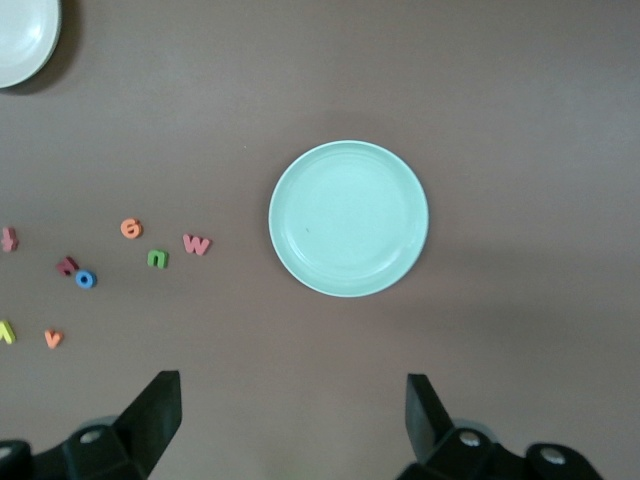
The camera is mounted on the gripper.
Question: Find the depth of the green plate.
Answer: Roughly 50.7cm from the viewpoint.

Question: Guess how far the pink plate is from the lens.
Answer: There isn't a pink plate in this view.

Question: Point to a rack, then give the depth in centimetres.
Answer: I don't see the rack anywhere in the frame.

